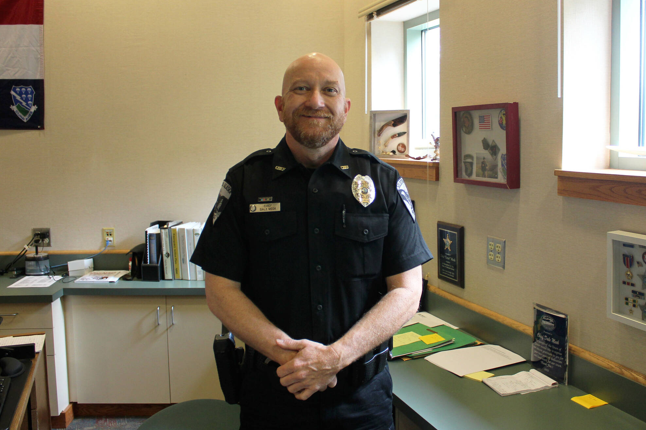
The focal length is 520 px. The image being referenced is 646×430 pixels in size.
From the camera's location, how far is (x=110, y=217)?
326cm

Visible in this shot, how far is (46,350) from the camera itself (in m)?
2.78

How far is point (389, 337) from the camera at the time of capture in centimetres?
144

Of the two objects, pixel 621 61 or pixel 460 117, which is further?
pixel 460 117

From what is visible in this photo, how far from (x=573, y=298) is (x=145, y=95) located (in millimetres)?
2654

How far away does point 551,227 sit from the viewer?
174 cm

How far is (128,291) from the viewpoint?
9.28ft

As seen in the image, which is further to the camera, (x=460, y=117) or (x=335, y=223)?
(x=460, y=117)

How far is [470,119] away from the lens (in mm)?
2093

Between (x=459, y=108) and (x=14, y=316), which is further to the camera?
(x=14, y=316)

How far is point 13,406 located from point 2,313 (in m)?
1.50

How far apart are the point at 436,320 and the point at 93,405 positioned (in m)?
2.05

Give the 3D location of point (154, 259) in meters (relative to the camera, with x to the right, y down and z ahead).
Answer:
(-0.97, 0.26, 2.99)

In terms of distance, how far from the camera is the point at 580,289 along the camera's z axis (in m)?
1.64

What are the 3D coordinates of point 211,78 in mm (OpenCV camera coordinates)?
(-700, -863, 3248)

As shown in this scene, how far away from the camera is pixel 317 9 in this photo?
128 inches

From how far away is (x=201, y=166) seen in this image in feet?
10.8

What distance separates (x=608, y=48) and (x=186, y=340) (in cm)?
243

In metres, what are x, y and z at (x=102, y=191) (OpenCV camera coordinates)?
(-1.39, -0.15, 3.24)

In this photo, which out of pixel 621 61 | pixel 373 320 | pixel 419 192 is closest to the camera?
pixel 373 320

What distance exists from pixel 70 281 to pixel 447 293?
2.10 m

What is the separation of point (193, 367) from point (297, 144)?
74.9 inches

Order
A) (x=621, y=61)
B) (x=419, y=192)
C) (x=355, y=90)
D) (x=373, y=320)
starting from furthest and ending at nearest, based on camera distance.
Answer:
(x=355, y=90)
(x=419, y=192)
(x=621, y=61)
(x=373, y=320)
